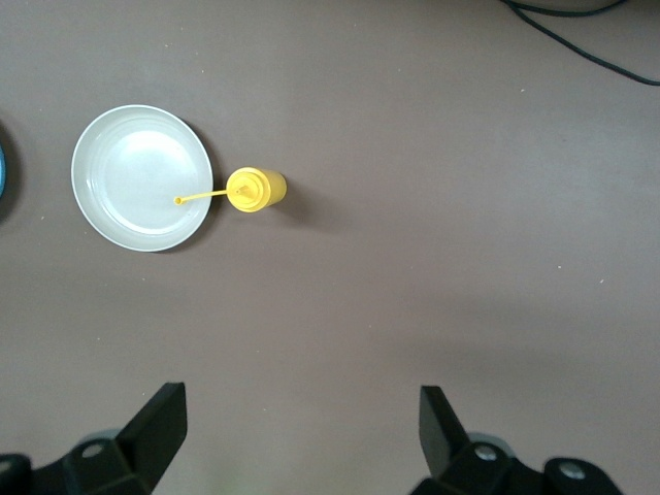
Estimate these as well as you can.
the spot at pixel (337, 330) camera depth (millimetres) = 593
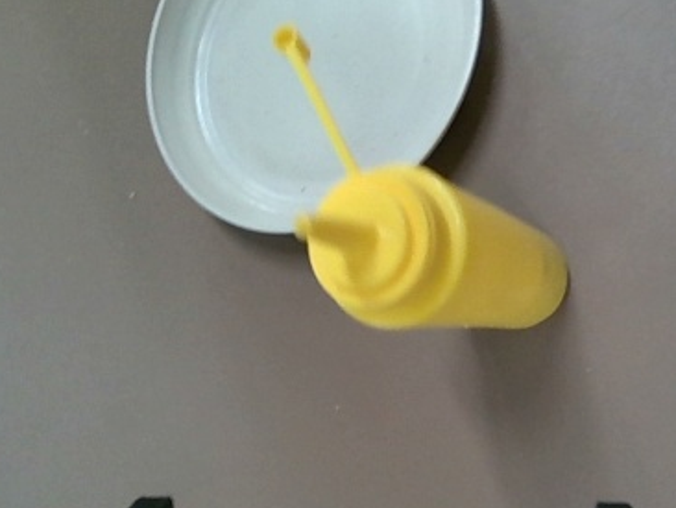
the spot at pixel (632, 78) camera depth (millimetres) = 308
